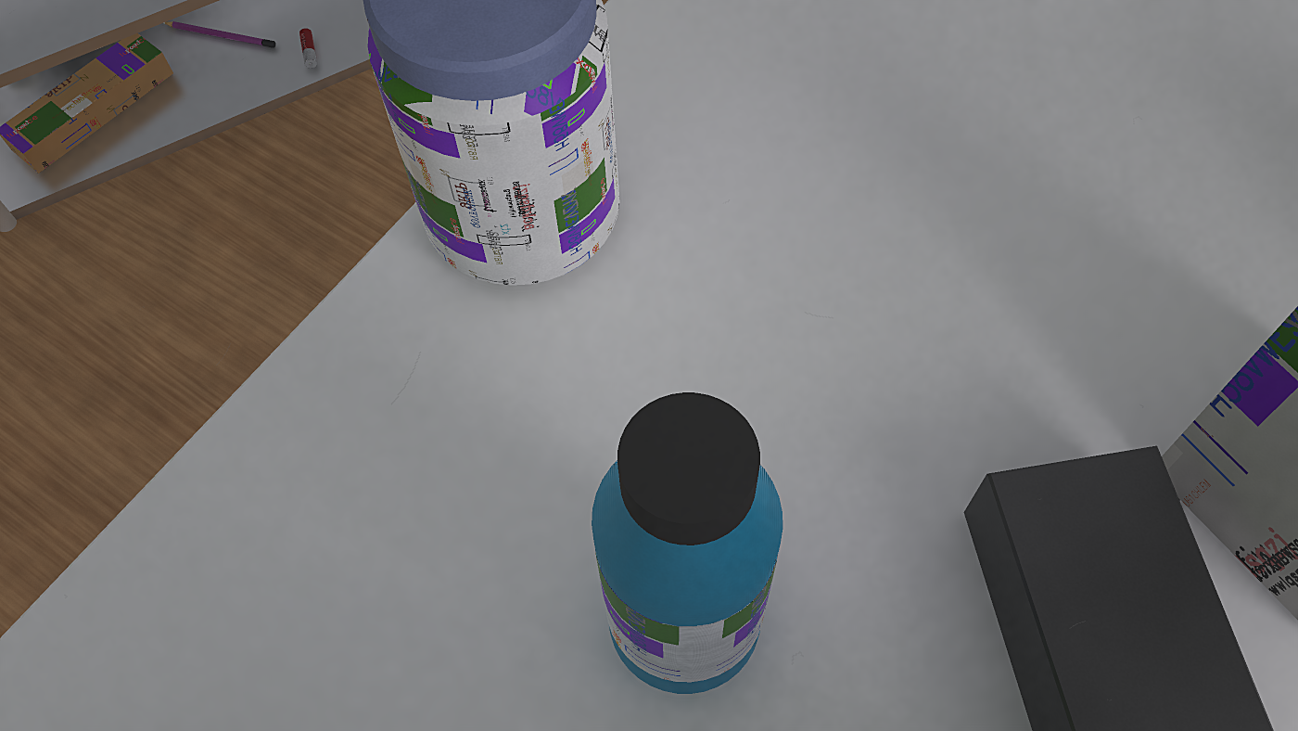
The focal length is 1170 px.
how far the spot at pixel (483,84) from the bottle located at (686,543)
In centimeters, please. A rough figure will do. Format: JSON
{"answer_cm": 14}
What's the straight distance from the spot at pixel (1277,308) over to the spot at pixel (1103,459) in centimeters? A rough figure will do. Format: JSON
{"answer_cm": 11}
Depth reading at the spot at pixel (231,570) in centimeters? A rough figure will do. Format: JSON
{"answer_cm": 36}
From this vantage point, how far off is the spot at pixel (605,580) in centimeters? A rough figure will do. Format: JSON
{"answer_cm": 28}
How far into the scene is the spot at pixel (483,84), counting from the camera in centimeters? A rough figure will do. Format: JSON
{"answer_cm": 32}
